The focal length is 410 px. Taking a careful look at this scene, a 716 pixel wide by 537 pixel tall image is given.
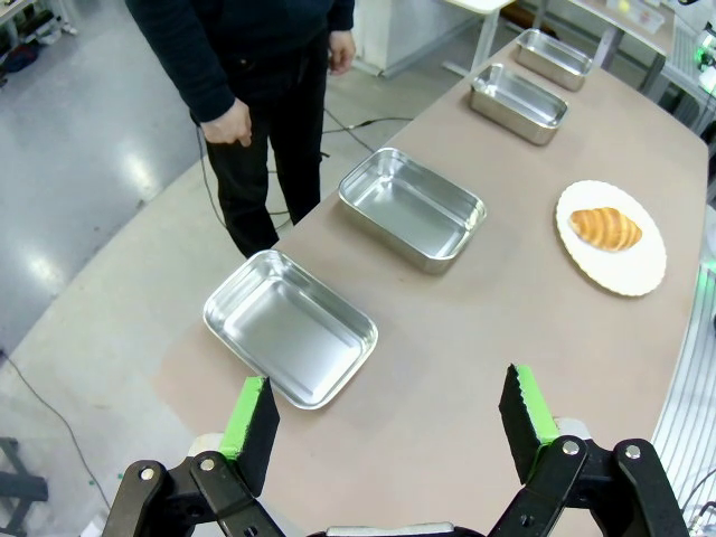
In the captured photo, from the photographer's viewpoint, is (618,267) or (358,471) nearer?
(358,471)

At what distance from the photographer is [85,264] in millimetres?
1552

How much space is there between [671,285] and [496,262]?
1.120 feet

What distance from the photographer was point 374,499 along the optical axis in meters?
0.41

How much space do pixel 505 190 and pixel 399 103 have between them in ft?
5.23

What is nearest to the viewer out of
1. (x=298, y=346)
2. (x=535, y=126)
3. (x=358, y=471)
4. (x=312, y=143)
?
(x=358, y=471)

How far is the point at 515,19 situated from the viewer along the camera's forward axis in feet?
8.37

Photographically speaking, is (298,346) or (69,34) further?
(69,34)

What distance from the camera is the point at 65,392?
1284 millimetres

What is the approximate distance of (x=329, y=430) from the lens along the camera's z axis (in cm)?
44.3

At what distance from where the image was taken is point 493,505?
40.1 centimetres

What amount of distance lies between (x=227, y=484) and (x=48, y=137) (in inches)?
111.79

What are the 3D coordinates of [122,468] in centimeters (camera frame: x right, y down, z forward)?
(-84.8, 69.6, 117.1)

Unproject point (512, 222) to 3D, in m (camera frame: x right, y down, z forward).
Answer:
(0.239, -0.081, 0.593)

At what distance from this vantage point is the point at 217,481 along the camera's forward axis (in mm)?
84

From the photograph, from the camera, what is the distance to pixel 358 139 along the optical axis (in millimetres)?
1889

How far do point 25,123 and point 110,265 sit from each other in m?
1.70

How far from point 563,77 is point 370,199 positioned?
0.58m

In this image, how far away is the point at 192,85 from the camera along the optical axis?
613 millimetres

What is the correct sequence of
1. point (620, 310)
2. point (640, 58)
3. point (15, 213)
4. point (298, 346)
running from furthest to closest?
point (640, 58) > point (15, 213) > point (620, 310) > point (298, 346)

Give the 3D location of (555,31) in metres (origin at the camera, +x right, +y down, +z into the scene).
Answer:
(1.663, -2.048, 2.710)

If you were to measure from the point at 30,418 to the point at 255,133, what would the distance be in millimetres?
1484

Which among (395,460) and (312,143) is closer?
(395,460)
